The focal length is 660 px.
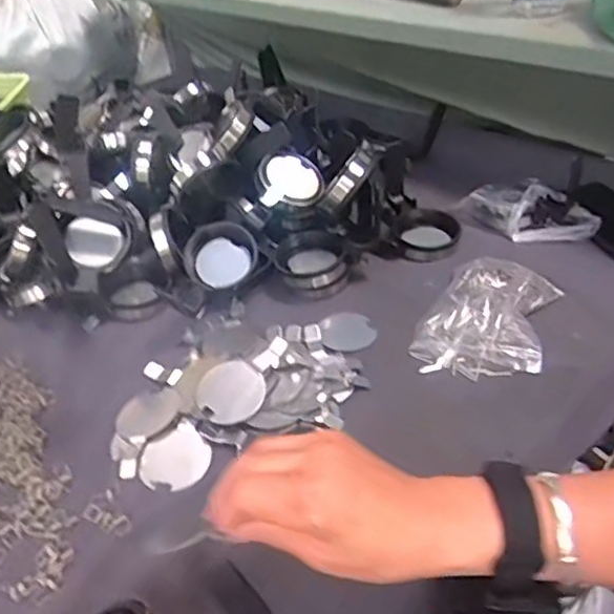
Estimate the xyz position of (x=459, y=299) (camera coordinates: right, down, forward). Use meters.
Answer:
(0.140, -0.007, 0.607)

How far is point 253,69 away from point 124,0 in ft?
0.99

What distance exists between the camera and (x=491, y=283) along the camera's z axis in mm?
605

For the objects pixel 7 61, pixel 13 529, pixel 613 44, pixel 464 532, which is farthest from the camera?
pixel 7 61

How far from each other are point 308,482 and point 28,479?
0.897ft

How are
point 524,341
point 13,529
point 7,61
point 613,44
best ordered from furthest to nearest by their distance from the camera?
point 7,61 → point 613,44 → point 524,341 → point 13,529

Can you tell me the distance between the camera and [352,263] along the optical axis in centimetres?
64.7

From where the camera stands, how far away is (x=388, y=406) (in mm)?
537

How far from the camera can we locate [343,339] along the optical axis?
0.64m

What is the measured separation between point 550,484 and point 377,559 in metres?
0.11

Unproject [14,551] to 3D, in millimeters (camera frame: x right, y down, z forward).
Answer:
(-203, 169, 460)

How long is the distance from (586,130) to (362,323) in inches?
15.13

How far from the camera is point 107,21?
1.20m

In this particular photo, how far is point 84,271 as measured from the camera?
643 mm

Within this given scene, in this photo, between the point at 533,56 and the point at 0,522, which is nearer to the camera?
the point at 0,522

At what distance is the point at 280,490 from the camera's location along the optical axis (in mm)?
322

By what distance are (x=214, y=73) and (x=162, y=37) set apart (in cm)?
14.5

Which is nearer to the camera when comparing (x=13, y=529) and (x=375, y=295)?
(x=13, y=529)

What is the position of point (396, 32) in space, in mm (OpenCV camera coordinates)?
(102, -315, 761)

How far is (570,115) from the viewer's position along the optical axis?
753 millimetres

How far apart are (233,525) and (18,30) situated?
3.556ft

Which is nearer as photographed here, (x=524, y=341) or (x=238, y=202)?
(x=524, y=341)

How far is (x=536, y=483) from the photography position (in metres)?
0.36
